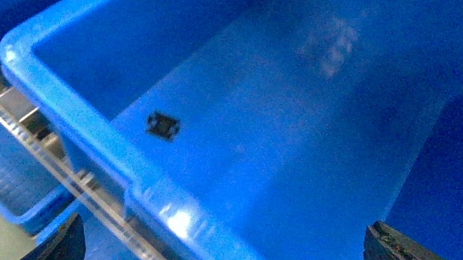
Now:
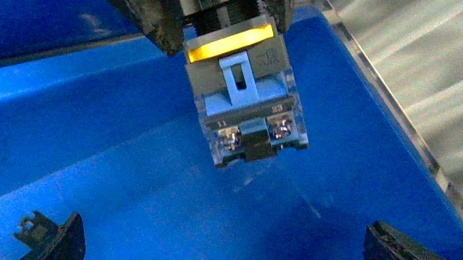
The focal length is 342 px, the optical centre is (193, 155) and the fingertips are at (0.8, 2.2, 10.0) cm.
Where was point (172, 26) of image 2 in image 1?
out of view
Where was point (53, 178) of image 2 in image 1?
[158, 85]
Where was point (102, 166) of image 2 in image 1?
[193, 69]
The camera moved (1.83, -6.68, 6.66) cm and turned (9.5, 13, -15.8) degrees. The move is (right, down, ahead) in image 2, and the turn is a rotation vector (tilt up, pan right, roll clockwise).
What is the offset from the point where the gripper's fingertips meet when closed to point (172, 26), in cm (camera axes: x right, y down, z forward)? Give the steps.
Match in image 1: out of view, so can't triangulate
Depth by eye ≈ 11.1 cm
Right of the camera = (x - centre x) × depth / focal length = (172 - 193) × 11.1 / 342 = -0.7 cm
Down from the camera = (y - centre y) × depth / focal length = (26 - 155) × 11.1 / 342 = -4.2 cm
Offset = (right, down, depth) - fingertips = (-0.7, -4.2, 11.1) - (0.8, 2.2, 10.0) = (-1.5, -6.4, 1.1) cm
If I closed now, would that point be between the fingertips? no
